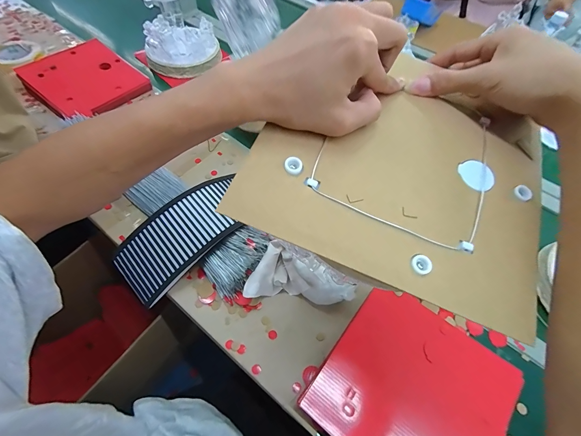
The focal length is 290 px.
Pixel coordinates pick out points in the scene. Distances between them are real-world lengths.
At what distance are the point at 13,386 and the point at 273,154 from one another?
0.963ft

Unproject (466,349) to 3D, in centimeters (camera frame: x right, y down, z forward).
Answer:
(25.5, 19.1, 41.7)

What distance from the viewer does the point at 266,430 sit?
20.41 inches

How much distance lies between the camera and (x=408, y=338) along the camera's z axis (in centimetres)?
41.8

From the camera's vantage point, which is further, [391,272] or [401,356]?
[401,356]

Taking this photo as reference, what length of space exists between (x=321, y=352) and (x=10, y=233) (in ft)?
1.325

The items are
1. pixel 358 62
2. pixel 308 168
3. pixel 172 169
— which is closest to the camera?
pixel 358 62

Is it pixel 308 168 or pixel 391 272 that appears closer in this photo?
pixel 391 272

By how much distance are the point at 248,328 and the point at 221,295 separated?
0.237 ft

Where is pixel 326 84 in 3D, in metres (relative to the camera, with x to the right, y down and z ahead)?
(0.023, -0.086, 0.186)

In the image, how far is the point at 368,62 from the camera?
0.186 m

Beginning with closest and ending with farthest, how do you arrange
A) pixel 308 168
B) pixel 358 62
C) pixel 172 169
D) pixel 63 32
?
1. pixel 358 62
2. pixel 308 168
3. pixel 172 169
4. pixel 63 32

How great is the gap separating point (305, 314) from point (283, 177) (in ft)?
1.110

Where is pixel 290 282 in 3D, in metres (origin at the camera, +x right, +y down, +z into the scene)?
(0.000, 0.110, 0.492)

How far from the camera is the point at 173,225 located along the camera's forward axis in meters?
0.536

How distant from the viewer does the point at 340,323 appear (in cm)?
47.3

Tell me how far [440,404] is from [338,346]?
0.146m

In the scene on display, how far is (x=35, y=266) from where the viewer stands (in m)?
0.236

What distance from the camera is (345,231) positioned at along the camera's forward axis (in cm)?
19.1

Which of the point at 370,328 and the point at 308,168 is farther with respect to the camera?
the point at 370,328

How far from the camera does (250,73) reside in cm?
19.2

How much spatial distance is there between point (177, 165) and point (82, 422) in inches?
18.10

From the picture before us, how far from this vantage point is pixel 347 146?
8.56 inches
